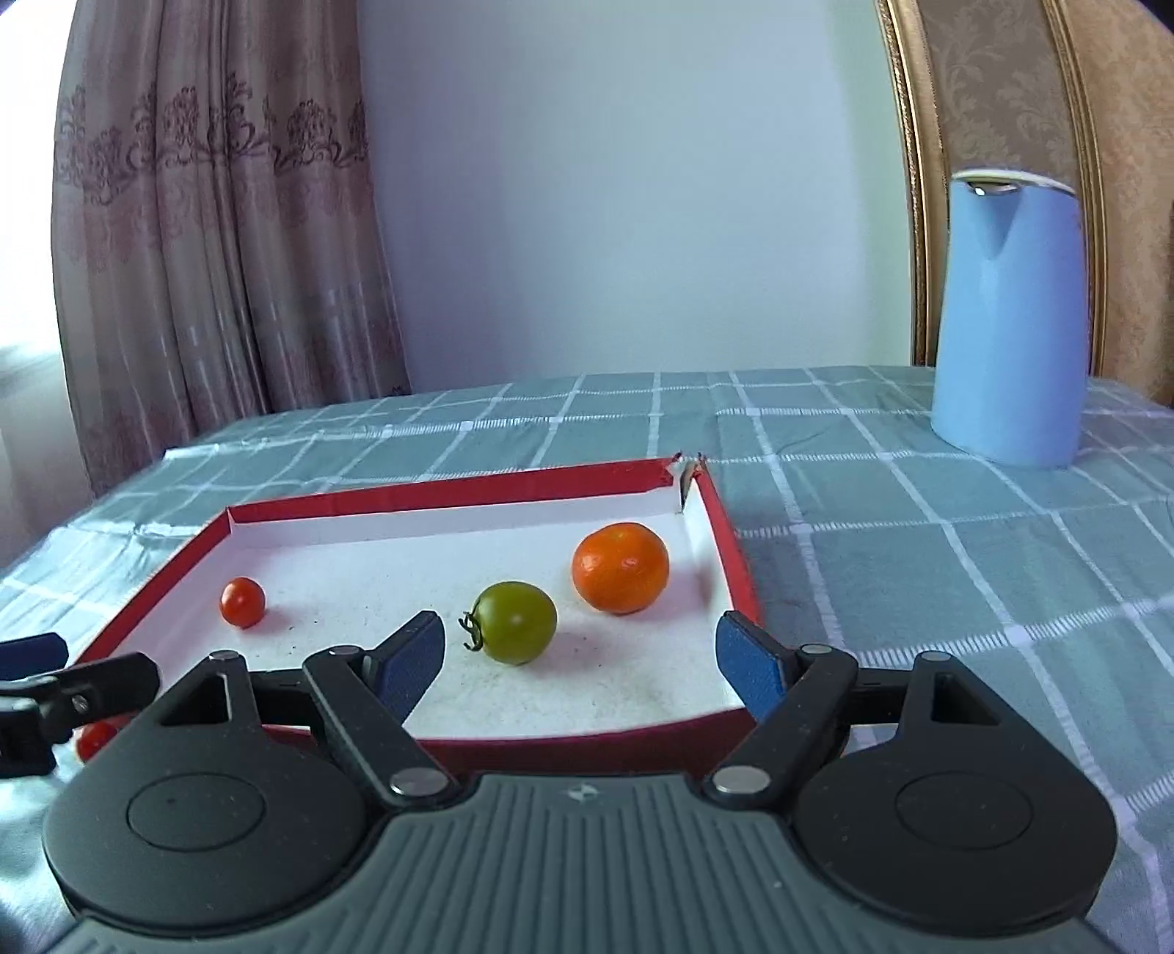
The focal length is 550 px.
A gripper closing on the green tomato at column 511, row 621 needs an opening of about 3.4 cm.
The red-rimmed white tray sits 20.2 cm from the camera.
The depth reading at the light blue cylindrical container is 30.7 cm.
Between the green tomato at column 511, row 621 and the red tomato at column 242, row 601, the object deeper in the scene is the red tomato.
